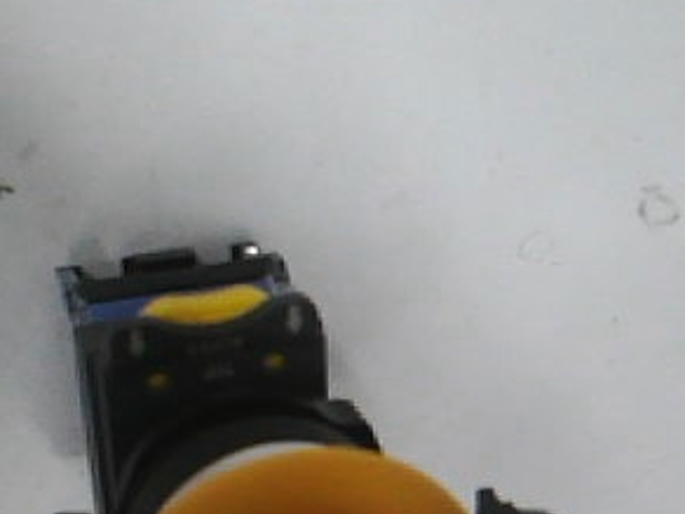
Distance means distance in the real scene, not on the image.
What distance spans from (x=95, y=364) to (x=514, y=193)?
0.270 feet

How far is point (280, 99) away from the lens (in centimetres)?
17.1

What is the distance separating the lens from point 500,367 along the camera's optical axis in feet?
0.651

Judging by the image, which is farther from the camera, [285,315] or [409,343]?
[409,343]

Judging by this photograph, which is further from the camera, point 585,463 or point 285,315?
point 585,463

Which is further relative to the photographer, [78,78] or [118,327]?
[78,78]

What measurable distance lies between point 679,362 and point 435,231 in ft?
0.193

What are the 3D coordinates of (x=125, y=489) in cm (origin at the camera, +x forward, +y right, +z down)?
(13.3, -2.5, 2.7)

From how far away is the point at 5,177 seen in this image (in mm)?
158

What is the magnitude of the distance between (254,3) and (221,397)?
0.059m

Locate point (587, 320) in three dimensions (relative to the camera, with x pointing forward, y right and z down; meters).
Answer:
(0.203, 0.043, 0.011)

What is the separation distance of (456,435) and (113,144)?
0.079m

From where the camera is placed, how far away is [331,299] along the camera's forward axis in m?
0.183

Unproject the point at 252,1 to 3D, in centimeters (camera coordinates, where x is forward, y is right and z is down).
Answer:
(16.5, -1.3, -3.6)

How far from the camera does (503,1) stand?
0.181m

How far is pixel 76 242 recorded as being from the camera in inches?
6.47

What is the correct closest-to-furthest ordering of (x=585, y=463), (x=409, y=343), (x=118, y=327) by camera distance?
(x=118, y=327) < (x=409, y=343) < (x=585, y=463)

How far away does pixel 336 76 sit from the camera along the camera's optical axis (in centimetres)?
17.3

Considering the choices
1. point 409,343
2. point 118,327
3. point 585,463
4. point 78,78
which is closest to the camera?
point 118,327

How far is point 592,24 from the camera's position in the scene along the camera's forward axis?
0.188 metres

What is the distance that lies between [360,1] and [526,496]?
0.307 ft

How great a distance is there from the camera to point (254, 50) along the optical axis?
167mm

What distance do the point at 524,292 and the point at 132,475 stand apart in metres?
0.086
